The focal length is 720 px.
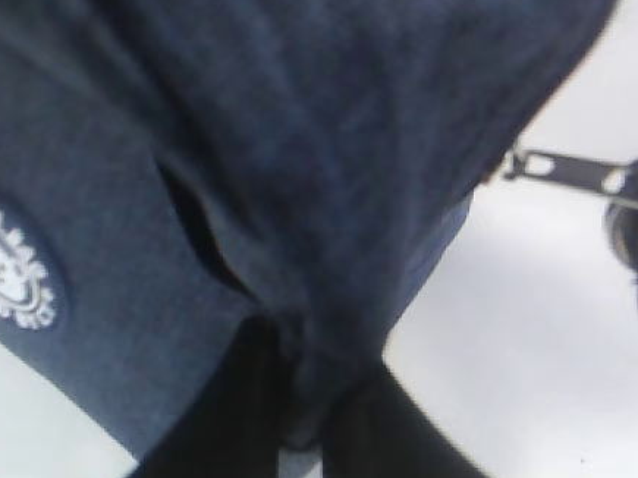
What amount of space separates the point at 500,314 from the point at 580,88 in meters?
0.085

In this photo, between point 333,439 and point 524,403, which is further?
point 524,403

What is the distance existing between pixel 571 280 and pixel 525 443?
4.9 cm

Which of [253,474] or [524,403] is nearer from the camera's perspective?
[253,474]

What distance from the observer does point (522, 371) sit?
20.7 cm

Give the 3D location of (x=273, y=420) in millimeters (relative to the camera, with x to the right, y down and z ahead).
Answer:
(-6, 23, 94)

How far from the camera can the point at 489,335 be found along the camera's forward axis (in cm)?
20.9

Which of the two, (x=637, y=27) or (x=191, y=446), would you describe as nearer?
(x=191, y=446)

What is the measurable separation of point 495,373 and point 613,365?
0.034 m

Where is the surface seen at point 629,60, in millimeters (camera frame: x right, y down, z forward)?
(105, -61, 247)

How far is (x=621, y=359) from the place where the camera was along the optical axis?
21.2 cm

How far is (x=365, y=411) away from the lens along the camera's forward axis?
0.090 meters

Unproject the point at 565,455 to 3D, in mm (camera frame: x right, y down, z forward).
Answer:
(65, 57, 201)

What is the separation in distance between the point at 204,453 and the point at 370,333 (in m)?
0.042

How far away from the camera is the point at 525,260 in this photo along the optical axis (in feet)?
0.716

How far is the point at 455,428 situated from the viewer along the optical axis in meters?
0.199

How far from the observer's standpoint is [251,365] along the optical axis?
100 mm

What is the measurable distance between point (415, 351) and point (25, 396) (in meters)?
0.105

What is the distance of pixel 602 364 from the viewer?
21.1 cm

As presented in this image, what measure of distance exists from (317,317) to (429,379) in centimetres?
10.0

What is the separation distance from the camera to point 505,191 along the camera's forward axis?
0.226 m
